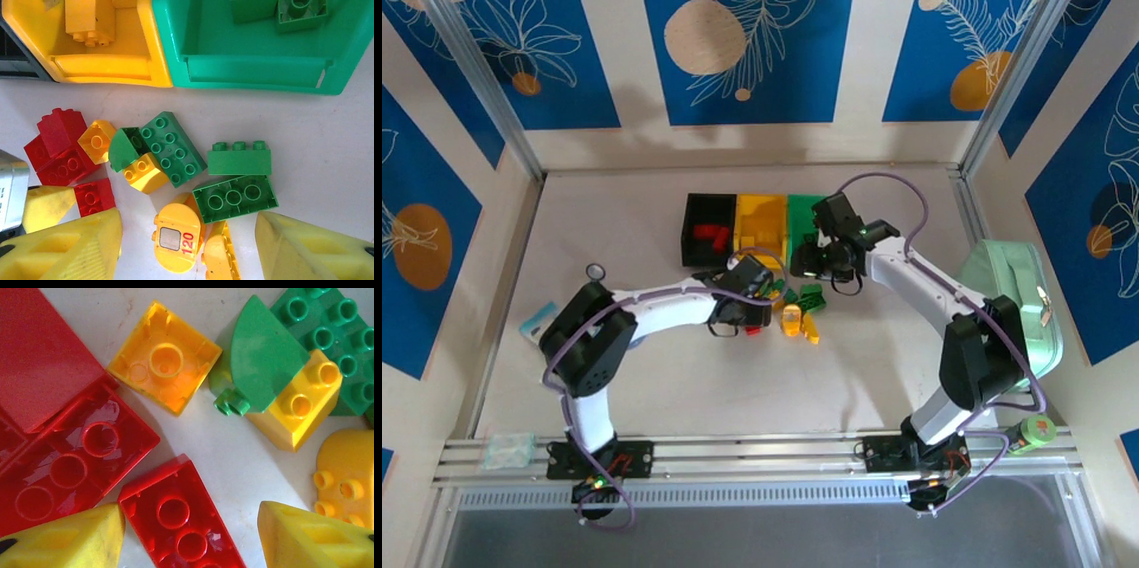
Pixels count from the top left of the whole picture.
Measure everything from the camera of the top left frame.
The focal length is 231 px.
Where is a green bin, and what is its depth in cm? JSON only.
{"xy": [251, 70], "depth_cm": 15.9}
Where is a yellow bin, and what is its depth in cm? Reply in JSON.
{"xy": [100, 65], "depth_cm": 19.2}
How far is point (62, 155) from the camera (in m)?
0.23
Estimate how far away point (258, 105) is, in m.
0.20
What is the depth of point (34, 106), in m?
0.27
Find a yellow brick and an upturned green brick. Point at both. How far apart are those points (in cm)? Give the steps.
Yellow brick: pixel (88, 20), depth ≈ 20.0 cm
Upturned green brick: pixel (236, 199), depth ≈ 18.9 cm
Gap across the image ≈ 20.0 cm
Depth gap = 20.0 - 18.9 = 1.1 cm
Total distance = sqrt(gap across the image^2 + depth gap^2) = sqrt(20.0^2 + 1.1^2) = 20.0 cm
